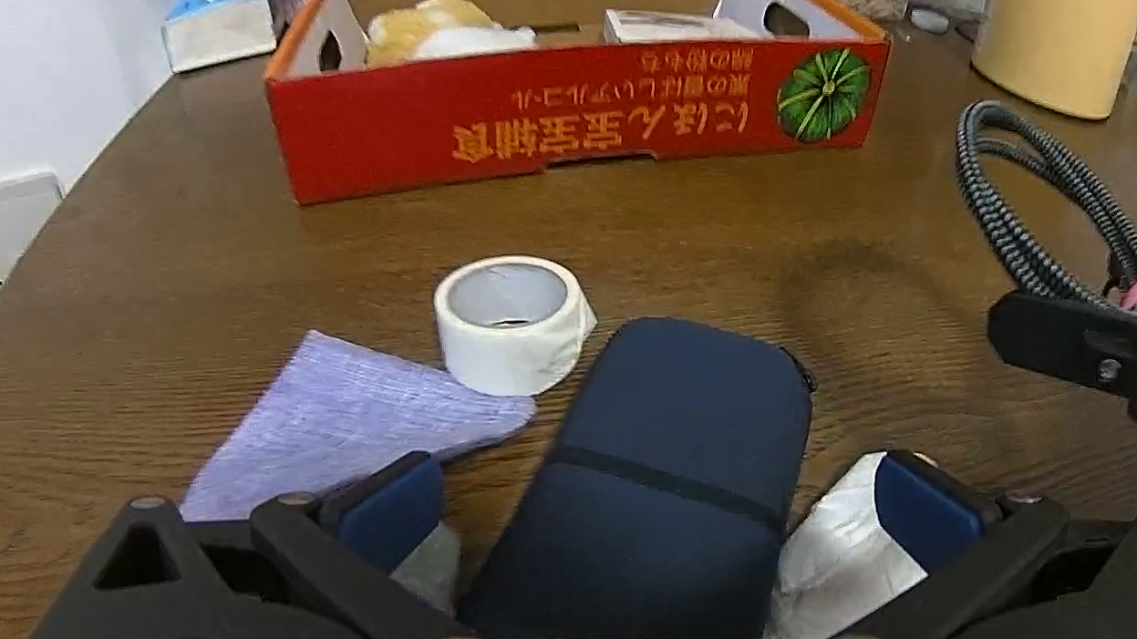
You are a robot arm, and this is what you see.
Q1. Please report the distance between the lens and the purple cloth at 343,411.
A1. 0.213 metres

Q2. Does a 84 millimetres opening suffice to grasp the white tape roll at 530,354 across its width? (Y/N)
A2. Y

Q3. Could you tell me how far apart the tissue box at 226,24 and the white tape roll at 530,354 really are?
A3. 0.466 metres

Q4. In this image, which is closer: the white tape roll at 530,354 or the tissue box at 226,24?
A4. the white tape roll

